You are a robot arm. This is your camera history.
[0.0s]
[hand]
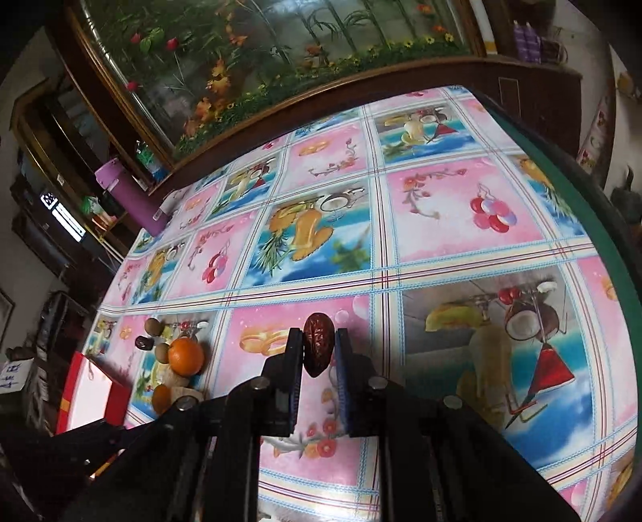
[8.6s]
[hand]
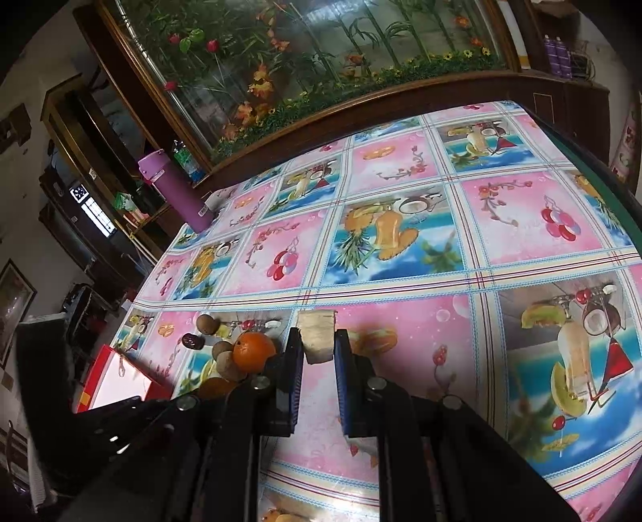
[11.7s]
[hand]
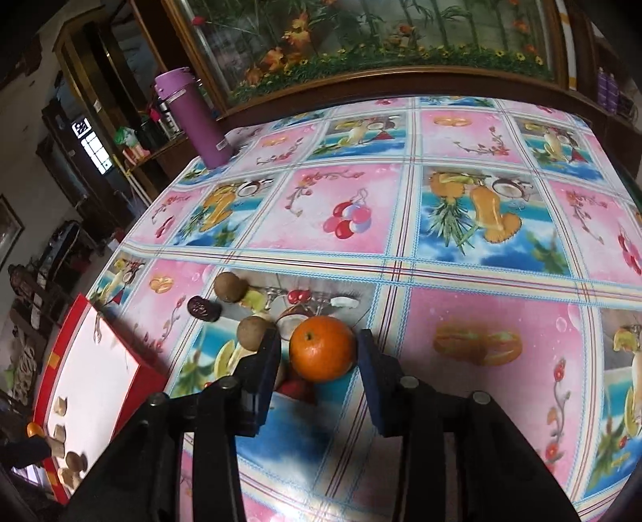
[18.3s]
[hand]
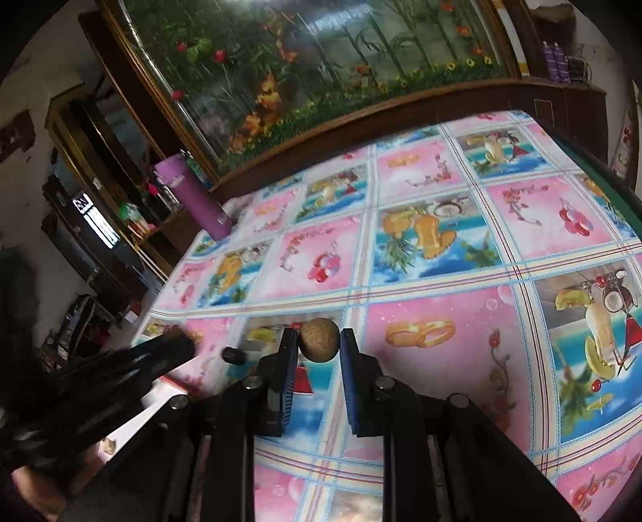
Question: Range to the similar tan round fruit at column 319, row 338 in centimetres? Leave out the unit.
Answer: 11

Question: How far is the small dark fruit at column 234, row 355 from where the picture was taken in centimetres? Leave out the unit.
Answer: 23

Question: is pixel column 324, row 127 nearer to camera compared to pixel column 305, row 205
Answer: no

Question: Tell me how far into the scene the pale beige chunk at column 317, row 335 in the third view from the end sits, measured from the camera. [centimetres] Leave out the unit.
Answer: 12

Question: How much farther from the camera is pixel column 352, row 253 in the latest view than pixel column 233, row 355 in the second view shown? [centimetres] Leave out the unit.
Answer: 9

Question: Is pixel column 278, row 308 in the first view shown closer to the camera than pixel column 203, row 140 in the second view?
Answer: yes

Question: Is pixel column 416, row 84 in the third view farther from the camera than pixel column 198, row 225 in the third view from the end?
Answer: yes

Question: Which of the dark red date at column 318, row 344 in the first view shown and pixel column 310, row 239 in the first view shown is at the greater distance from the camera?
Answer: pixel column 310, row 239 in the first view shown

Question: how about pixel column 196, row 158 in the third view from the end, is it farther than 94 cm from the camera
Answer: yes

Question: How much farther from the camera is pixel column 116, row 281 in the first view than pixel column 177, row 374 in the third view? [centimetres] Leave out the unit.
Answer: 27

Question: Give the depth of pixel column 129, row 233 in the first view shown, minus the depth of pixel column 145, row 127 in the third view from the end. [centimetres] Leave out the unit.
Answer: 62

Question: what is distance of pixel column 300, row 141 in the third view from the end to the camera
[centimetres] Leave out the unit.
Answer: 109

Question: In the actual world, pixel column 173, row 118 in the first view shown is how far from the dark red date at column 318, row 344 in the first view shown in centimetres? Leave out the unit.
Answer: 153

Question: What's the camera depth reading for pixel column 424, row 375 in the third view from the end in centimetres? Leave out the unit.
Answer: 13

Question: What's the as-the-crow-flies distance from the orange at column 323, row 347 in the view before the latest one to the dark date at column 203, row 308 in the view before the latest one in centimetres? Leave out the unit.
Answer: 11

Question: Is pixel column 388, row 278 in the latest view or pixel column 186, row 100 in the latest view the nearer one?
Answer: pixel column 388, row 278 in the latest view

